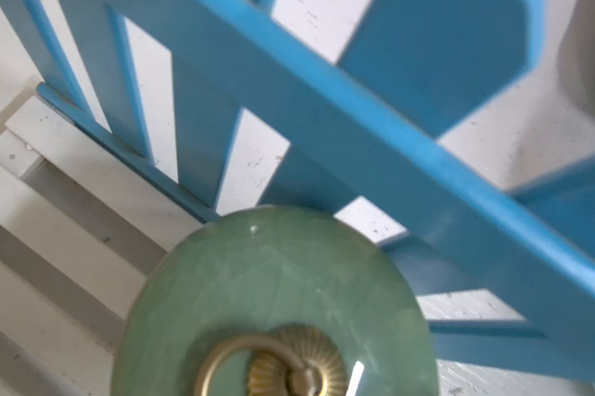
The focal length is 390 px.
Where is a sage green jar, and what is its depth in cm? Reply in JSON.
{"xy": [276, 268], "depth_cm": 9.2}
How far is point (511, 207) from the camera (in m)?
0.06
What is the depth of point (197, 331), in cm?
8.8
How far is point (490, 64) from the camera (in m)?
0.05
